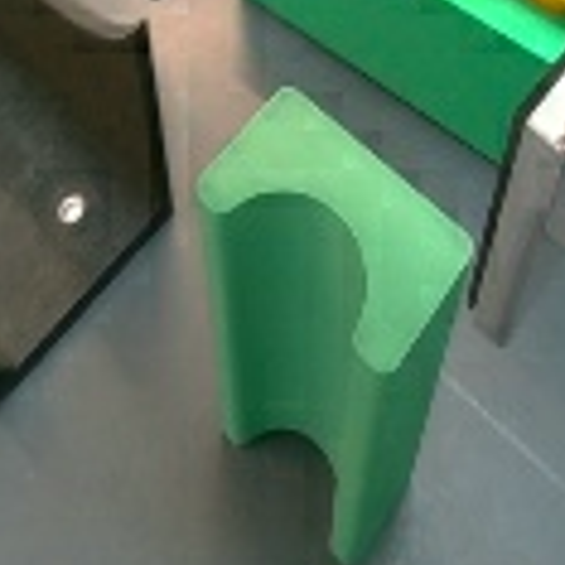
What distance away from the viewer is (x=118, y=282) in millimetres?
290

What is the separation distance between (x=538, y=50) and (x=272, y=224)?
137 millimetres

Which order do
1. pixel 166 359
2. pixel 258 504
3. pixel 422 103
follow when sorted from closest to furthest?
pixel 258 504
pixel 166 359
pixel 422 103

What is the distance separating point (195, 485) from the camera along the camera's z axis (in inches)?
10.05

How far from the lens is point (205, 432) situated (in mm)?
264

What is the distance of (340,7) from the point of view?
322 mm

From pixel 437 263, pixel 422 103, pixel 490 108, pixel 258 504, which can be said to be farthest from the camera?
pixel 422 103

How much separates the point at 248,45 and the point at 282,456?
0.502 ft

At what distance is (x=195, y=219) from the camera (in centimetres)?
30.2

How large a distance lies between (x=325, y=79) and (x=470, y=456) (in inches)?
5.63

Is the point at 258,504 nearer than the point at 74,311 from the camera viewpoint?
Yes

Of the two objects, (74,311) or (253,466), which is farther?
(74,311)

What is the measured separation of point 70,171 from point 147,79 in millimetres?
64

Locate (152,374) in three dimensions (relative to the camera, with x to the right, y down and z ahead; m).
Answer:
(-0.047, 0.025, 0.273)

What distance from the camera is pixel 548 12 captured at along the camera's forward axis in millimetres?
279

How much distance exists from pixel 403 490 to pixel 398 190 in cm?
9.5

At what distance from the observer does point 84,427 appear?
0.265 m

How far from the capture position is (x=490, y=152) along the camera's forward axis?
1.019 ft

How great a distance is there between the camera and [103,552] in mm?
246

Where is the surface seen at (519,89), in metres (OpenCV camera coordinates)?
(0.090, -0.055, 0.284)

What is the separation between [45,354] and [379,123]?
0.154 metres

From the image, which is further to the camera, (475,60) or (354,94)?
(354,94)

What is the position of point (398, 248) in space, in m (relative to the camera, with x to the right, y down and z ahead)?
(0.027, -0.006, 0.173)
